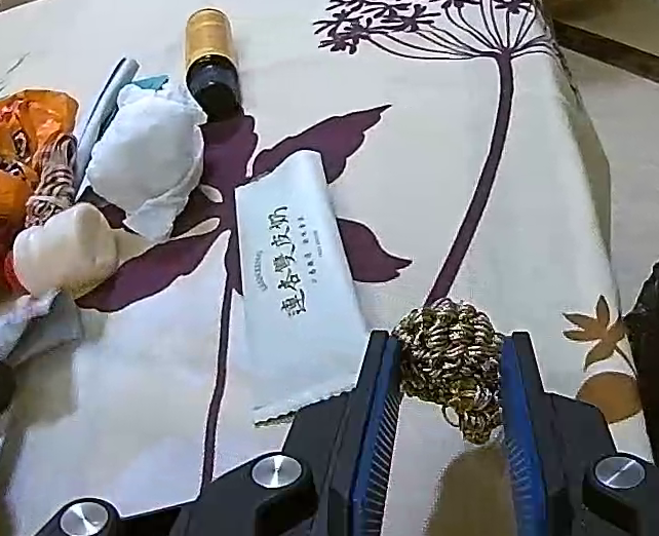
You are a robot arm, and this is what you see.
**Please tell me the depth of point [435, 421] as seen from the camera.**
14.9 cm

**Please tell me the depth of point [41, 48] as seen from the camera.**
38.3 cm

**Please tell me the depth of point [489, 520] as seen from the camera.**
12.9 cm

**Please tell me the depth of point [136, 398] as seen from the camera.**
17.6 cm

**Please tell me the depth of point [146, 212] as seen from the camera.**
21.8 cm

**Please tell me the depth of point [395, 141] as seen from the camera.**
22.1 cm

